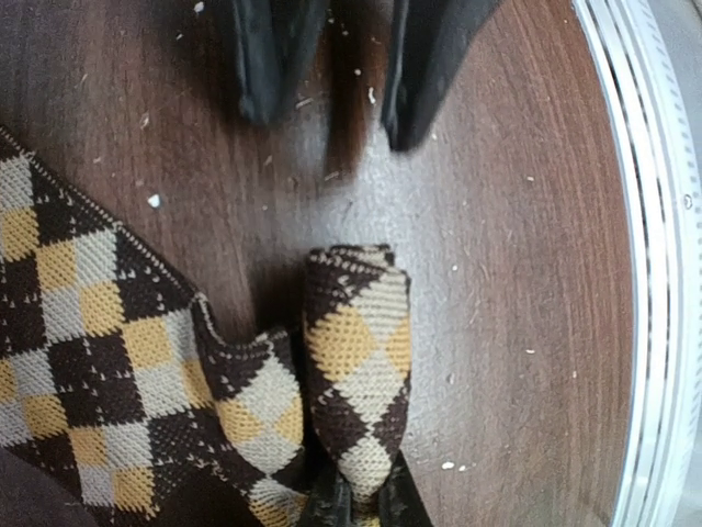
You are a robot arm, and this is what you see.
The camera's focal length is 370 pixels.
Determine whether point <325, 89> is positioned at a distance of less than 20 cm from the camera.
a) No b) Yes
b
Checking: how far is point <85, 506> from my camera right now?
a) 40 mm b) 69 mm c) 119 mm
b
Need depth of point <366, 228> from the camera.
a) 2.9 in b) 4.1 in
b
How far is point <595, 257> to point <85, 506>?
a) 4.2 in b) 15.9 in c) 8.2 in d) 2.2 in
c
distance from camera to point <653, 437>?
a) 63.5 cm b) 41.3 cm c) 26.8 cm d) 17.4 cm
d
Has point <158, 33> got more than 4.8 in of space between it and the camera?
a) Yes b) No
b
